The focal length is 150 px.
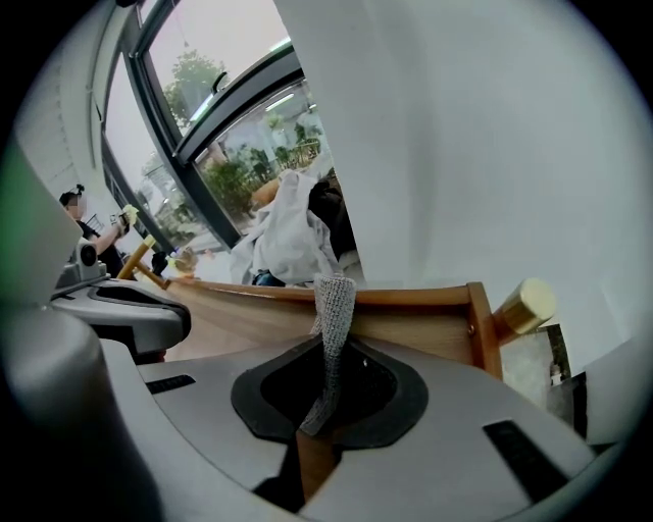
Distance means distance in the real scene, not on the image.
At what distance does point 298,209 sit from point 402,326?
302 mm

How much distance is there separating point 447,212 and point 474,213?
5.0 centimetres

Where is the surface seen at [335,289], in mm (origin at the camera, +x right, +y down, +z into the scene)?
(1, 18, 90)

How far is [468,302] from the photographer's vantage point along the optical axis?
0.082 meters

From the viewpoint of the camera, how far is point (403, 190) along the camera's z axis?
201mm

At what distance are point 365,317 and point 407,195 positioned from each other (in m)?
0.187

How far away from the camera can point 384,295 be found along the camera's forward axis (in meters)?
0.109

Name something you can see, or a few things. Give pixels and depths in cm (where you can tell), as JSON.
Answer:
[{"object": "cloth", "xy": [332, 305], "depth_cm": 8.9}, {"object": "round brass-coloured knob", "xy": [525, 303]}]

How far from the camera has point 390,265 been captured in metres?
0.313

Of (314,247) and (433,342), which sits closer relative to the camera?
(433,342)

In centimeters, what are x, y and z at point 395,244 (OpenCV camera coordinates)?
(11.3, -2.8, 27.2)

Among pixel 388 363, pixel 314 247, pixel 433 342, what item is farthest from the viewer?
pixel 314 247

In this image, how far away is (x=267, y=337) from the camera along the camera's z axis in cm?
12.8

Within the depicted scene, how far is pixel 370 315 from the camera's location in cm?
11.3

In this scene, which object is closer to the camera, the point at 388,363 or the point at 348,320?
the point at 388,363

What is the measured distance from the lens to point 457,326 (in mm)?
84

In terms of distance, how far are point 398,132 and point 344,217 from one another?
29.4cm

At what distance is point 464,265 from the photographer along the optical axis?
0.270m
